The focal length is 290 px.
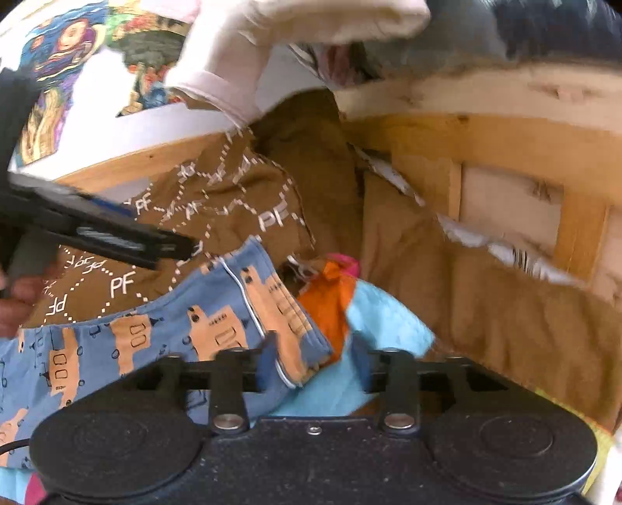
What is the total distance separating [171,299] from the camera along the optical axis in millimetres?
248

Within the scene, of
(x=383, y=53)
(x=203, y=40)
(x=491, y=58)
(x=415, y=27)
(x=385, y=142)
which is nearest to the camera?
(x=415, y=27)

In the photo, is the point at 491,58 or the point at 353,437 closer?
the point at 353,437

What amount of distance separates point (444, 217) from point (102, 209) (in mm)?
340

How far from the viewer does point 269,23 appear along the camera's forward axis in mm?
189

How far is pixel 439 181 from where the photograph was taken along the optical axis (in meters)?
0.339

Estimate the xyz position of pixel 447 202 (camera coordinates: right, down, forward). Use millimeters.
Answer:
(169, -83, 337)

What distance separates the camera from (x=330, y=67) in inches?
17.34

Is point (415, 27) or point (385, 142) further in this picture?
point (385, 142)

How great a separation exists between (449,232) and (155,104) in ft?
1.970

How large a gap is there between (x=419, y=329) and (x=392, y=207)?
138mm

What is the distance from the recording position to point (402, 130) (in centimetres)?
36.8

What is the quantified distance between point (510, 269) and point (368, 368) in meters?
0.123

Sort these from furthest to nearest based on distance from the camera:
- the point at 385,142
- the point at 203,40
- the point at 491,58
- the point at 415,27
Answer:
the point at 385,142 → the point at 203,40 → the point at 491,58 → the point at 415,27

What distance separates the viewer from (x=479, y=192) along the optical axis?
303mm

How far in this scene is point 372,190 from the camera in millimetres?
290

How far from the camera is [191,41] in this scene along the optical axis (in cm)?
23.0

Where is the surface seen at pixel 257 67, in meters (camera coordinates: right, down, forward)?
(-0.069, -0.239, 0.281)

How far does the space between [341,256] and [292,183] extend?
112 millimetres

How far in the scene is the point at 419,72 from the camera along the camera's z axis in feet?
1.026

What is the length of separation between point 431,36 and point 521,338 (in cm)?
29.2

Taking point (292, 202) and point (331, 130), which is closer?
point (292, 202)

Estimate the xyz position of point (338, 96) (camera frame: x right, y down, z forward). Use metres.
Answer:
(0.047, -0.353, 0.523)
